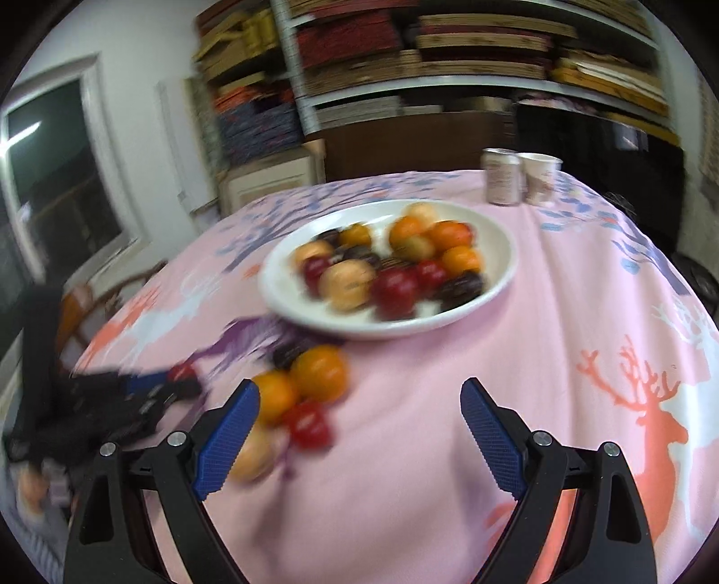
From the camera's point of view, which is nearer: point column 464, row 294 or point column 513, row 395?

point column 513, row 395

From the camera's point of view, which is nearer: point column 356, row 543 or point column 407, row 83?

point column 356, row 543

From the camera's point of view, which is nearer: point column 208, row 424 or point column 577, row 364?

point column 208, row 424

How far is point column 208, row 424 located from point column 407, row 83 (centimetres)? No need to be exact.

128

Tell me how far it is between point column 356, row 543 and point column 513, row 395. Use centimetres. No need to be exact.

13

